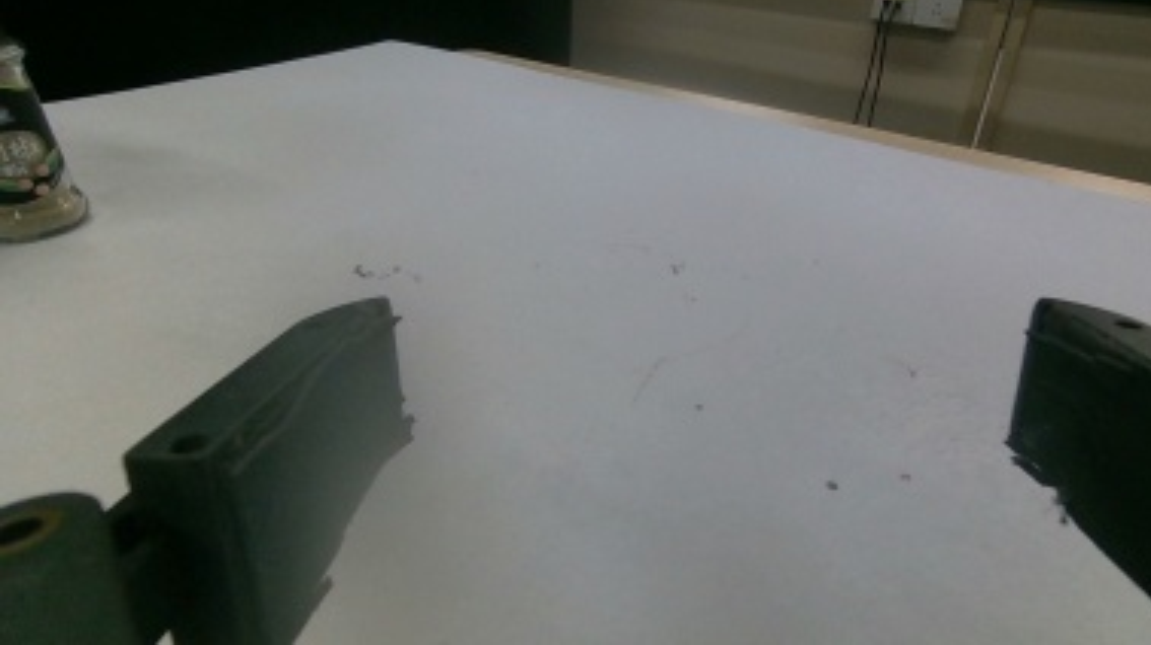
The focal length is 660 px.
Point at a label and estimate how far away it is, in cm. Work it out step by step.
Position in the image: (41, 162)
Edges: (31, 92), (31, 199)
Apparent span = 199 - 92 = 107 px
Actual span ≈ 4.5 cm
Depth = focal length · actual span / apparent span = 660 · 4.5 / 107 = 27.8 cm
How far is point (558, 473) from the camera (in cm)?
18.3
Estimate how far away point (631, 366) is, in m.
0.23
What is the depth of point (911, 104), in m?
1.45
